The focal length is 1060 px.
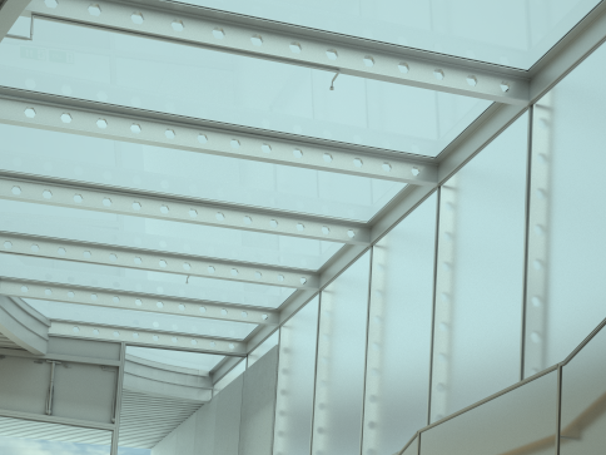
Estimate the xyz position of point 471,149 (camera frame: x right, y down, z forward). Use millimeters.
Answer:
(1529, -658, 10296)

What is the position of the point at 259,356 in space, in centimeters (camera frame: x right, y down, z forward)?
(-65, 189, 1619)

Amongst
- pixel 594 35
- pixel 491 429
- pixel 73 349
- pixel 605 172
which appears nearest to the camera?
pixel 491 429

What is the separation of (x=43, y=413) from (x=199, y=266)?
3.95 meters

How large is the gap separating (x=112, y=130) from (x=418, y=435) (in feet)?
15.8

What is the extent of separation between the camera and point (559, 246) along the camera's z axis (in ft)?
27.6

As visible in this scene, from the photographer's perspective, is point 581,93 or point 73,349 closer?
point 581,93

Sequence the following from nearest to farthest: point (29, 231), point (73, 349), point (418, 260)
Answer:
point (418, 260), point (29, 231), point (73, 349)

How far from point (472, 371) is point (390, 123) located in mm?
2381

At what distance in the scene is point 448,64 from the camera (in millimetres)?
9230

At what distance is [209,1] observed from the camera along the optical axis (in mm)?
8477

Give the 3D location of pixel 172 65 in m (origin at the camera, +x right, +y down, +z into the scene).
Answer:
(-1.05, -1.23, 9.31)

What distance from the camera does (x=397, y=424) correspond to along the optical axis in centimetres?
1064

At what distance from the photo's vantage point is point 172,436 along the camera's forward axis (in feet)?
52.6

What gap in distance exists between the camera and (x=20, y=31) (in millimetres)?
8858

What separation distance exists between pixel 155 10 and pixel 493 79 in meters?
2.76

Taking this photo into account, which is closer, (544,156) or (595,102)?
(595,102)

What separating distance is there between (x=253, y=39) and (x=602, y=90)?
2658mm

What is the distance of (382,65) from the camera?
29.6 feet

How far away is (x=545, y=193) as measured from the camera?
347 inches

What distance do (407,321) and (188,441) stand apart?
627 cm

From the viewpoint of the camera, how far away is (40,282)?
47.4ft

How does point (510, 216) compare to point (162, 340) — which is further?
point (162, 340)
